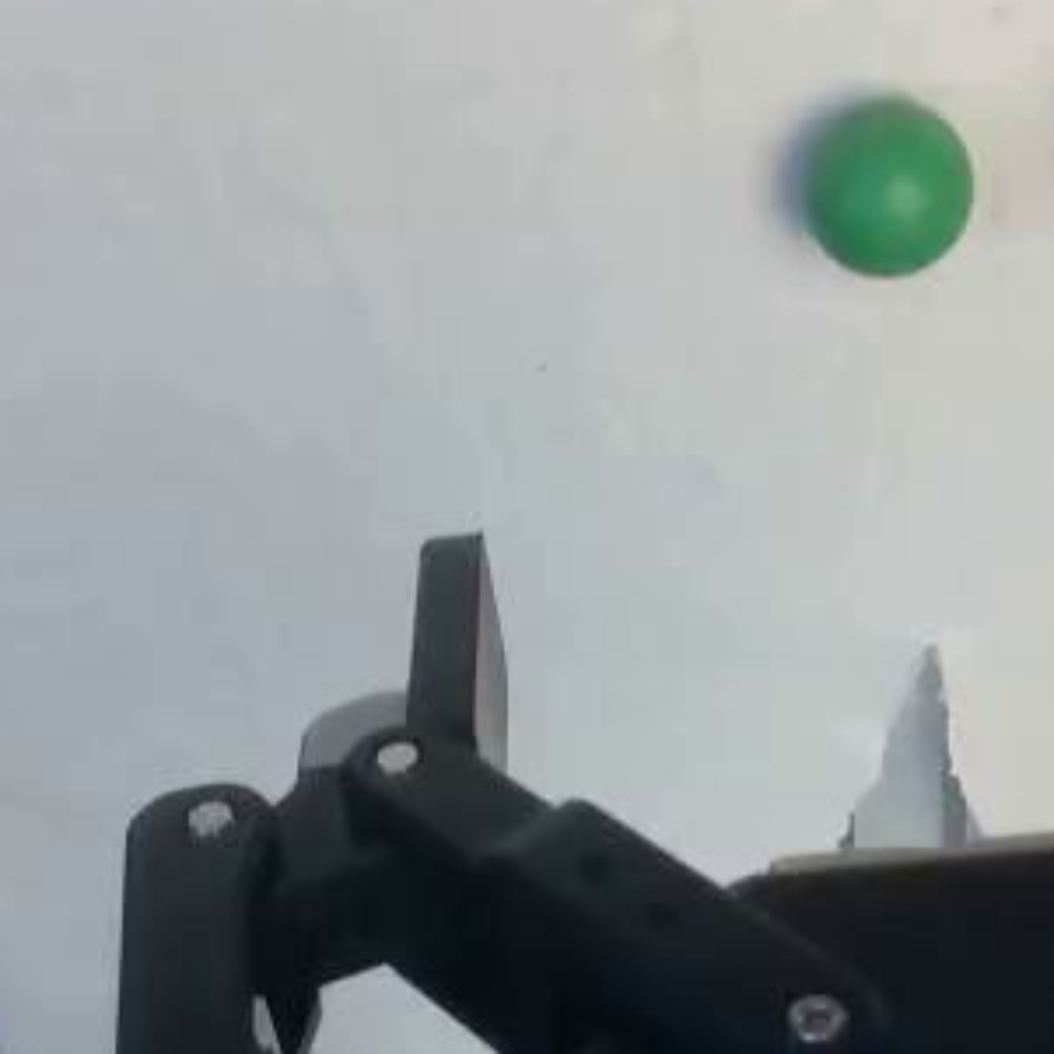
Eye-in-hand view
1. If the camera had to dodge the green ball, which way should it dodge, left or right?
left
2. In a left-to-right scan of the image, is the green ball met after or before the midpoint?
after
